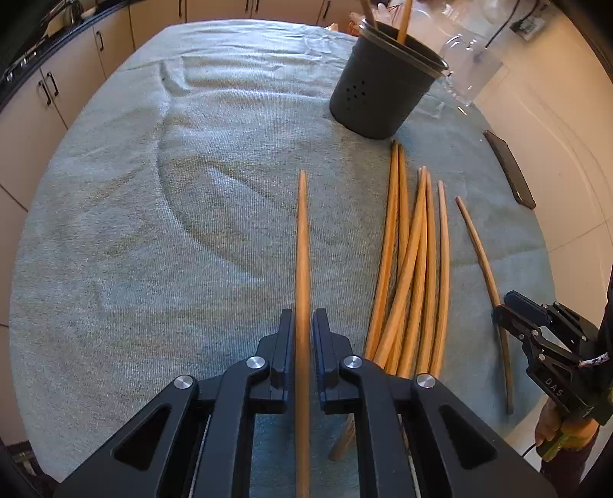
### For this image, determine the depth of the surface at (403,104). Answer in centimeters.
15.6 centimeters.

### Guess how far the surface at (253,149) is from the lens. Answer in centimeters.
16.2 centimeters.

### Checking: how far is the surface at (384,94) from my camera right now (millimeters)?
149 millimeters.

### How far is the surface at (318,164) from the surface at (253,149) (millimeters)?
51 millimeters.

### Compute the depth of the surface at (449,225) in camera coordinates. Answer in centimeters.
18.6 centimeters.

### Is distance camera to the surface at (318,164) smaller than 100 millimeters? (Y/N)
N.

